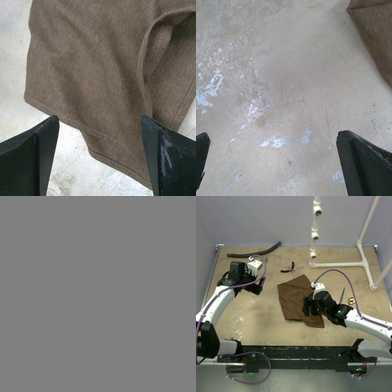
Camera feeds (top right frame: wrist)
Looking through the camera, point 231,124 is about 28 centimeters away.
The segment joining point 196,129 and point 303,195 has a length of 17 centimeters.
The distance from the camera to point 196,129 is 28 centimeters.
Looking through the camera, point 269,143 is about 28 centimeters away.
